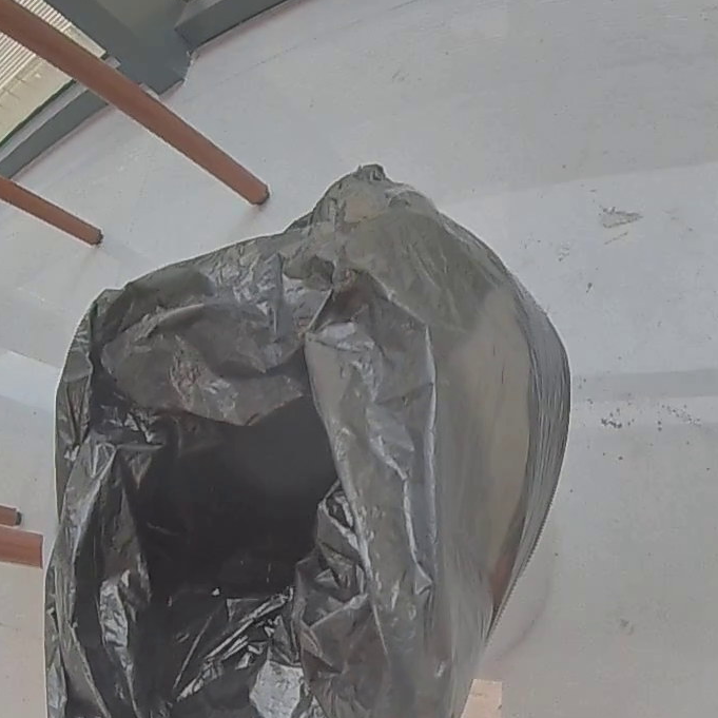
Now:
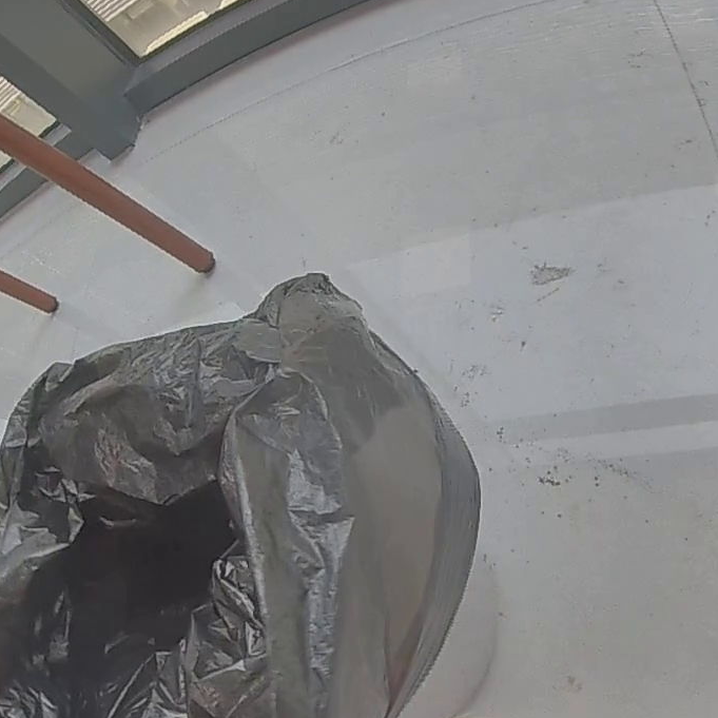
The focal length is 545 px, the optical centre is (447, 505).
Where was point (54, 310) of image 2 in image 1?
[99, 243]
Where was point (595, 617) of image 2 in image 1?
[651, 562]
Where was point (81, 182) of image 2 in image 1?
[141, 106]
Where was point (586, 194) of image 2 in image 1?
[656, 142]
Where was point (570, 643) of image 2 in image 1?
[625, 587]
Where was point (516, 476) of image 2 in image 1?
[577, 417]
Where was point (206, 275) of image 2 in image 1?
[259, 207]
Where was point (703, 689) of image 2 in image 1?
out of view
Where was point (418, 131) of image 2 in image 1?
[483, 71]
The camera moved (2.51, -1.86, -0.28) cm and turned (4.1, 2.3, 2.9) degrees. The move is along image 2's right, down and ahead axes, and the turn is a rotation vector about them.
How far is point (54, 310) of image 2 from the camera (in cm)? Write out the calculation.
Same point in image 1: (99, 243)
Lens distortion: too large to triangulate
Depth: about 65.5 cm
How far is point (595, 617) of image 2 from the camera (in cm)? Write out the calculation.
Same point in image 1: (651, 562)
Lens distortion: too large to triangulate
Depth: about 35.3 cm
